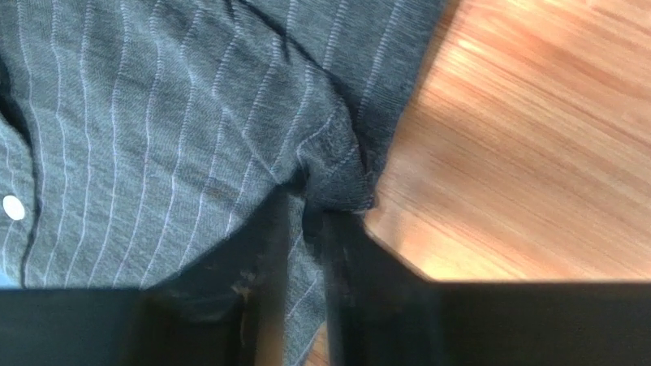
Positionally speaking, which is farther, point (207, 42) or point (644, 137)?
point (207, 42)

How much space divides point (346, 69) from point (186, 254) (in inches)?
4.25

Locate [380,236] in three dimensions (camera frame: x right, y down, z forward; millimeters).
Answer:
(17, 17, 170)

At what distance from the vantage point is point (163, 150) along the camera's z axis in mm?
168

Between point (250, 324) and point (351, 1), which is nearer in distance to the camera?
point (250, 324)

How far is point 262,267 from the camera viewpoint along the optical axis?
0.09 metres

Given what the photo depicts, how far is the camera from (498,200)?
0.14m

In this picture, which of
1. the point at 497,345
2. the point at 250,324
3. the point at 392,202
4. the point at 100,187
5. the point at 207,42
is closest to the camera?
the point at 497,345

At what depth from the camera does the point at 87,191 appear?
20.2cm

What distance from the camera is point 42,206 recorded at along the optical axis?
0.730 feet

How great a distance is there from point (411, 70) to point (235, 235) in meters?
0.05

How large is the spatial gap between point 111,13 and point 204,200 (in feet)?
0.22

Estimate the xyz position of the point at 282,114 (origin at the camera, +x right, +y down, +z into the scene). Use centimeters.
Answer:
(-1.1, -1.8, 13.5)

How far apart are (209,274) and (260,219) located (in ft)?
0.11

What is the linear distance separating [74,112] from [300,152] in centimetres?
8.8

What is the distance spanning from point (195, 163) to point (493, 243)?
92 millimetres

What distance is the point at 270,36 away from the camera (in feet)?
0.41

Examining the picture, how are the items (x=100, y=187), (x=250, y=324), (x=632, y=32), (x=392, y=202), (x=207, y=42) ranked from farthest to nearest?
(x=100, y=187), (x=392, y=202), (x=207, y=42), (x=632, y=32), (x=250, y=324)

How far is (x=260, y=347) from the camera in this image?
0.275 ft

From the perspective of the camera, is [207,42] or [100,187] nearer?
[207,42]

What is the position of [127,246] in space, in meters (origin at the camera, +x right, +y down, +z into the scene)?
(-0.080, 0.025, 0.211)

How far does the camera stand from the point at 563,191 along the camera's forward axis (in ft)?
0.41

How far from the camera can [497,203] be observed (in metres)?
0.14
